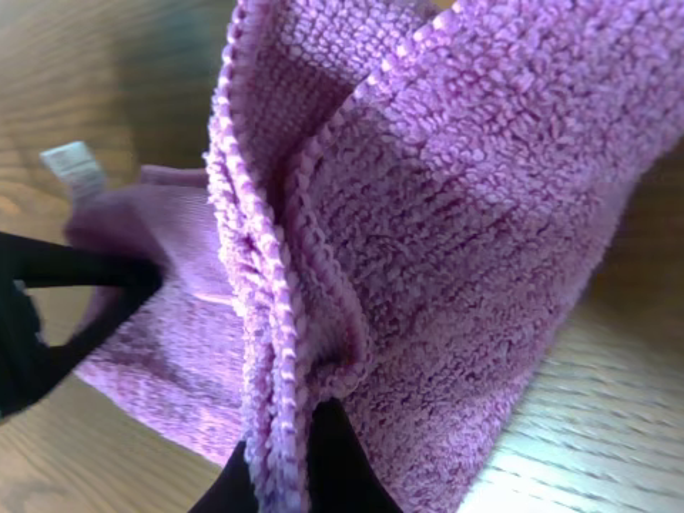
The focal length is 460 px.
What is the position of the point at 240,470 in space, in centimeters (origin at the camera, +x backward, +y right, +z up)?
(-6.1, -1.4, -2.9)

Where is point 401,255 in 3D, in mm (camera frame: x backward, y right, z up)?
(-124, 15, 0)

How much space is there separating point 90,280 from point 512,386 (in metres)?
0.165

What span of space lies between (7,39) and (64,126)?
117 millimetres

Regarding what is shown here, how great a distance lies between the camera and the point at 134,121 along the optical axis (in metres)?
0.231

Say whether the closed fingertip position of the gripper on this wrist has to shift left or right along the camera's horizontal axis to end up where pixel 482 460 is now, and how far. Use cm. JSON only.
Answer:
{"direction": "right", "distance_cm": 4.9}

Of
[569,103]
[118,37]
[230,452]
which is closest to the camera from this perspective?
[569,103]

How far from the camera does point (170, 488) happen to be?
22.1cm

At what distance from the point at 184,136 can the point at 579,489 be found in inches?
7.79

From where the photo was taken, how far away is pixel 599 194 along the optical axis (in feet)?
0.381

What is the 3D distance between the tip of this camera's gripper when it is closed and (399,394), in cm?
4.2

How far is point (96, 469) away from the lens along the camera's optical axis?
0.259m

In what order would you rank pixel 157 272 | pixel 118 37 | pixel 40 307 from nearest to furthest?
pixel 157 272
pixel 118 37
pixel 40 307

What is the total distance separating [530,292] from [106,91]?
23.8 centimetres

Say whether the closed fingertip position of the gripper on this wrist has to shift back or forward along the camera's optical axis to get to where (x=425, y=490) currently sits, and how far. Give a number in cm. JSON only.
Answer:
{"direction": "forward", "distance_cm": 4.0}

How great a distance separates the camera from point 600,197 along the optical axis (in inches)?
4.58

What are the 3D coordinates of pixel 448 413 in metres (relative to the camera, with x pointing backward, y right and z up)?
(-0.131, 0.029, -0.043)

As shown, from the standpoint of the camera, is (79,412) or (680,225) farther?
(79,412)

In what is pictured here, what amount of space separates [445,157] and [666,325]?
0.219ft

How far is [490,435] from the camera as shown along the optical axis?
13.4 centimetres

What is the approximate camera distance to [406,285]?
12.5 centimetres

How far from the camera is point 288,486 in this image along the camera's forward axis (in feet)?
0.208

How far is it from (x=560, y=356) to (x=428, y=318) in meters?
0.038

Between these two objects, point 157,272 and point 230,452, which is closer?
point 230,452

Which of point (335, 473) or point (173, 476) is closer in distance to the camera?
point (335, 473)

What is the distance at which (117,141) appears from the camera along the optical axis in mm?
239

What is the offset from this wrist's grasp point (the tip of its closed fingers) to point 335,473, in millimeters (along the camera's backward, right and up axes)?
(33, 9, 6)
